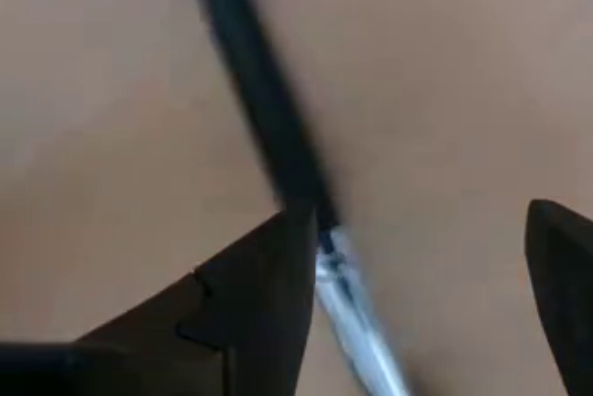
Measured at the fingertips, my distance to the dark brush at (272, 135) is 2.0 inches.
